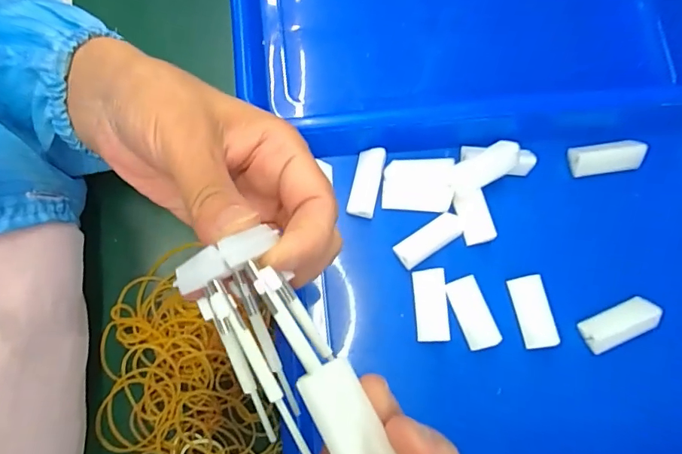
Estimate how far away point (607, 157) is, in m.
0.305
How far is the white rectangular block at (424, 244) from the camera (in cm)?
30.3
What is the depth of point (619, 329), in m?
0.282
